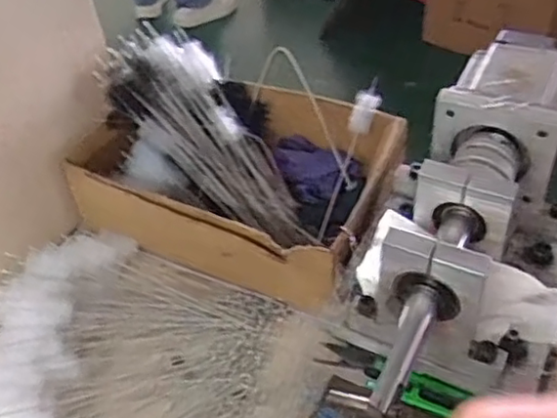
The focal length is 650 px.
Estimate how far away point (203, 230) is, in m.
0.550
